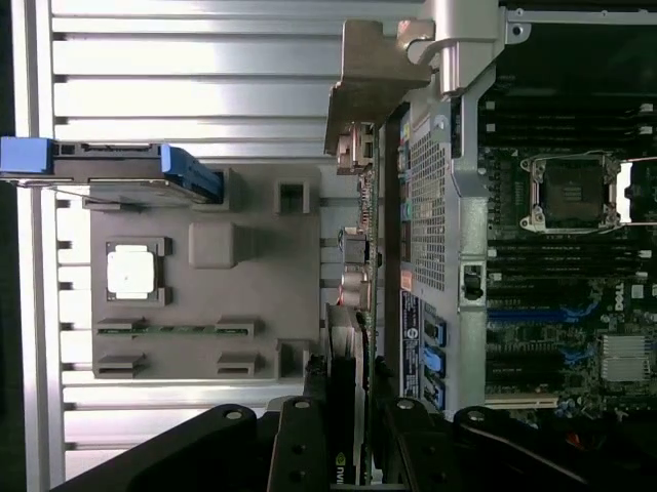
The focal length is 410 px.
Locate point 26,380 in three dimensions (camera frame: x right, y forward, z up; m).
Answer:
(-0.297, 0.393, -0.128)

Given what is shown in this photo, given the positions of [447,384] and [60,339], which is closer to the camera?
[447,384]

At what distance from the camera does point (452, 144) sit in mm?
245

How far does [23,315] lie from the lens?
390 millimetres

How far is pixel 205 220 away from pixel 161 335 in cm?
11.3

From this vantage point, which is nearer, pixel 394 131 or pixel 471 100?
pixel 471 100

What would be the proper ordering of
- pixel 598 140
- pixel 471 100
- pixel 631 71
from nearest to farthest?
pixel 471 100, pixel 631 71, pixel 598 140

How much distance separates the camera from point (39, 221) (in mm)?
390

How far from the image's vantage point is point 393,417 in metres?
0.100

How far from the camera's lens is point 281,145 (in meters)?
0.394

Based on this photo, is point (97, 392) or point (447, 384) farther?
point (97, 392)

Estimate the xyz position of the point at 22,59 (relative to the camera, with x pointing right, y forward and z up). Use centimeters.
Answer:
(-29.6, 38.7, 18.5)

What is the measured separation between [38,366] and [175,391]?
13.6 cm

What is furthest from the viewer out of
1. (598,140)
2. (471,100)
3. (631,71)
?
(598,140)

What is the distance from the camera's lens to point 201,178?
294mm

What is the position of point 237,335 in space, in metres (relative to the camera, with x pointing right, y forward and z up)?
(-0.082, 0.367, -0.077)

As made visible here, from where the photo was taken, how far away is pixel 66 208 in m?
0.389

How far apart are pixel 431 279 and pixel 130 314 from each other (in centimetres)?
28.2

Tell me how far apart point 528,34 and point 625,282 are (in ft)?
0.920

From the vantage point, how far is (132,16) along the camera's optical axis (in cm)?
38.7

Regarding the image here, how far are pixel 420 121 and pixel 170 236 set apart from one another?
0.249 meters

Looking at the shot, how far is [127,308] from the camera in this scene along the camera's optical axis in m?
0.383

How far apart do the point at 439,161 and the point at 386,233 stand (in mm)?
128
